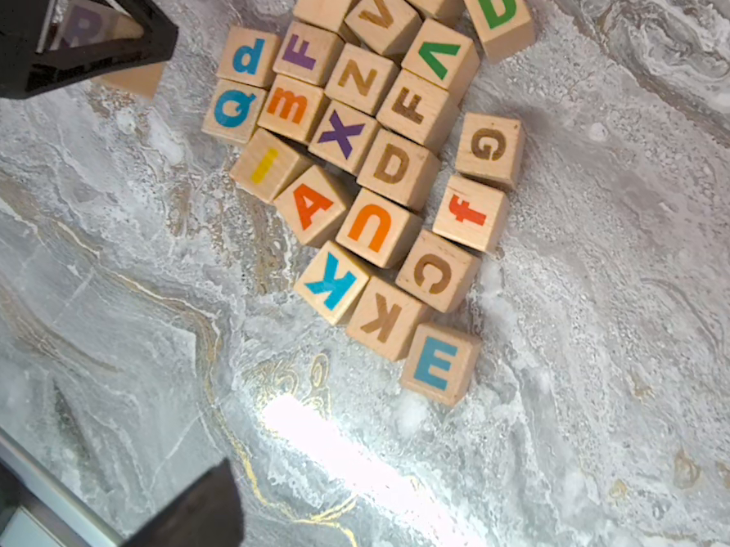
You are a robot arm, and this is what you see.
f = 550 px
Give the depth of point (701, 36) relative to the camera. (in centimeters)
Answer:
~26 cm.
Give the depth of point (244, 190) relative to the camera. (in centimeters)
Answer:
~35 cm.
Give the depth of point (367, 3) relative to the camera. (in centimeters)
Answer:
~30 cm.
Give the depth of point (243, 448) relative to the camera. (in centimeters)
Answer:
~34 cm.
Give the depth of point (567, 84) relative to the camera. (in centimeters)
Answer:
~28 cm.
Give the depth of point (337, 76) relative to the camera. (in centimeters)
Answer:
~30 cm.
